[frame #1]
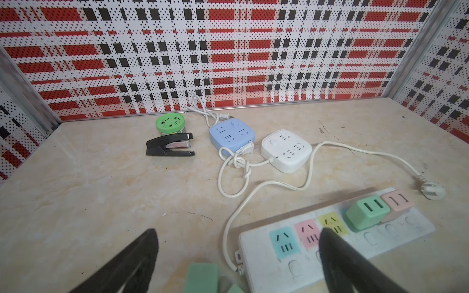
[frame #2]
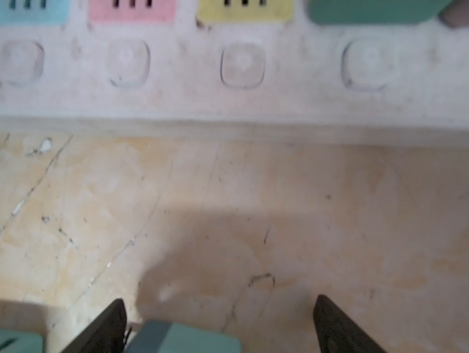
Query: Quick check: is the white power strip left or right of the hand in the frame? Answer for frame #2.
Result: right
